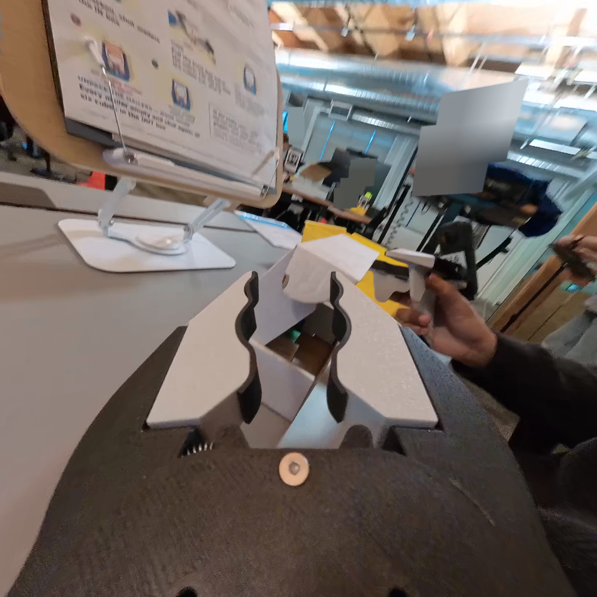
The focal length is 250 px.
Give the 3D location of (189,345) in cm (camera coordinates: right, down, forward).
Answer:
(-3.7, 1.6, 8.4)

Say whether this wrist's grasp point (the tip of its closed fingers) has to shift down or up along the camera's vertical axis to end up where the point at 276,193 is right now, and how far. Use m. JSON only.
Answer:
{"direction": "up", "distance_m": 0.175}

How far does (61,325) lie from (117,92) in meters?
0.226

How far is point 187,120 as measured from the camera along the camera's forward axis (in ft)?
0.978

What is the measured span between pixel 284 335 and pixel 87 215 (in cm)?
42.4

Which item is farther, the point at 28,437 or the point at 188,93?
the point at 188,93

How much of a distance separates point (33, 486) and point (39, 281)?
21.2 cm

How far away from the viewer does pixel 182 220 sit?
0.594 metres

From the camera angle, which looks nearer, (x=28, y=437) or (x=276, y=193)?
(x=28, y=437)

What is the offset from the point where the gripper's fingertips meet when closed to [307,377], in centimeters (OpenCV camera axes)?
(0.8, 7.8, 4.9)

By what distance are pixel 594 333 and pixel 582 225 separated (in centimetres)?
129.9

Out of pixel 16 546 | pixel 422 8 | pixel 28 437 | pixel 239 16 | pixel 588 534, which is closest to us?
pixel 16 546

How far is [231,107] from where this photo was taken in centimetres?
34.6

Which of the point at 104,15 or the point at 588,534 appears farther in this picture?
the point at 104,15

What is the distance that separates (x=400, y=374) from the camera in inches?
2.94

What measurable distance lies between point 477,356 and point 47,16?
1.873 feet

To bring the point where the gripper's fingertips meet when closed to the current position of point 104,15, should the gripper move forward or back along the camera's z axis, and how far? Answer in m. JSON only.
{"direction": "forward", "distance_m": 0.077}

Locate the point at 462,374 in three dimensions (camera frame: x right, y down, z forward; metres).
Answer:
(0.255, 0.118, 0.388)

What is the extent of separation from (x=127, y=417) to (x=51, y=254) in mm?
355

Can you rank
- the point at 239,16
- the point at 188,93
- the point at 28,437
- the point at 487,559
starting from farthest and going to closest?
the point at 239,16 → the point at 188,93 → the point at 28,437 → the point at 487,559

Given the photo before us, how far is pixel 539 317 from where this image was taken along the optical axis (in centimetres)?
336.1

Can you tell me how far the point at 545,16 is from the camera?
284.9cm

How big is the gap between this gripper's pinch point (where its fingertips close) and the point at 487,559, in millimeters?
129

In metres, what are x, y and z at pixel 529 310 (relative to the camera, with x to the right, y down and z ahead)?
(2.103, 0.109, 2.282)

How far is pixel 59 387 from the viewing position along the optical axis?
6.94 inches

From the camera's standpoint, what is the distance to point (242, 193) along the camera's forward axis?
1.219 feet

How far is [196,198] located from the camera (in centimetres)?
399.1
